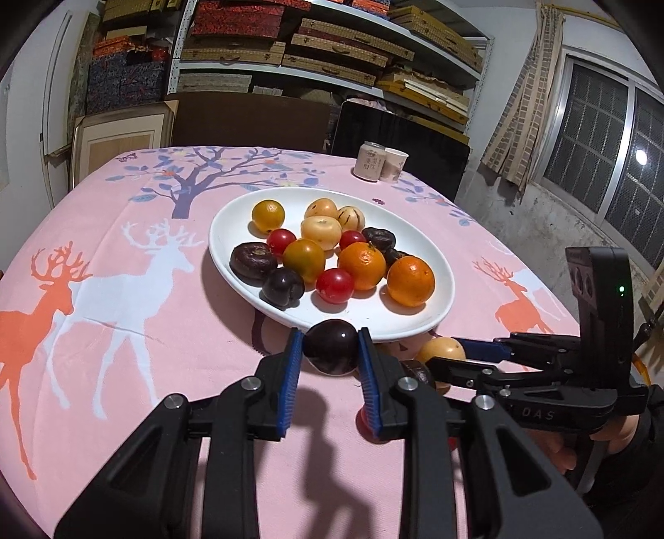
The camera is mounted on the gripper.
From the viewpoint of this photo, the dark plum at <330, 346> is 0.116m away.
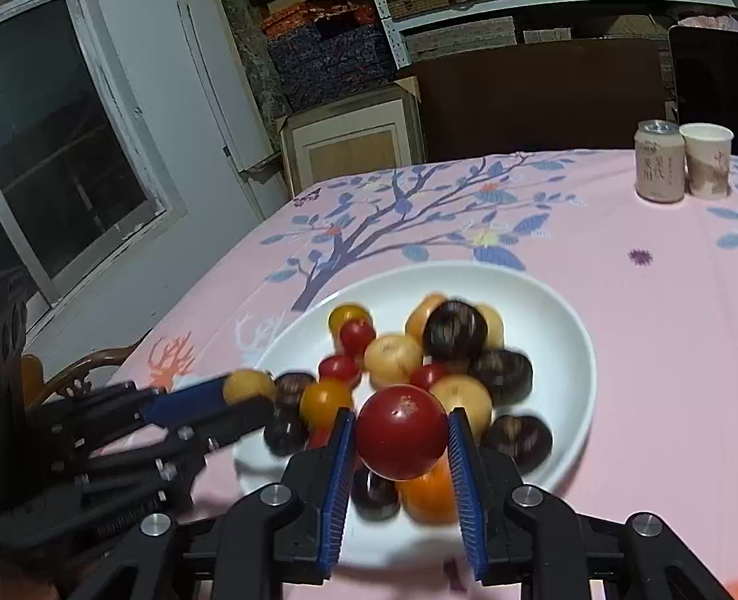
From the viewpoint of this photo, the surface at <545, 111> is 1.104m away.
